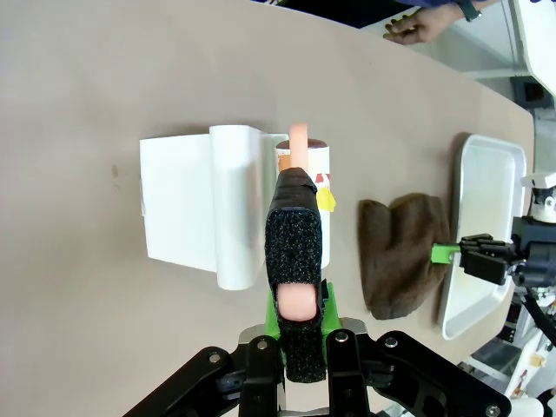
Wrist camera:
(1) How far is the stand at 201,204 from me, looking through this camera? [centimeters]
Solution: Approximately 21.9 cm.
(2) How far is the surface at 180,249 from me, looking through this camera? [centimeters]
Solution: Approximately 24.0 cm.
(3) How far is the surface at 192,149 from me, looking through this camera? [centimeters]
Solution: Approximately 21.5 cm.
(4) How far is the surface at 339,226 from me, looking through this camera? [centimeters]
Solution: Approximately 36.0 cm.
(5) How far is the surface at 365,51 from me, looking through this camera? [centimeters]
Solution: Approximately 33.2 cm.
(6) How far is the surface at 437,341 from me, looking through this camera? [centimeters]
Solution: Approximately 54.5 cm.
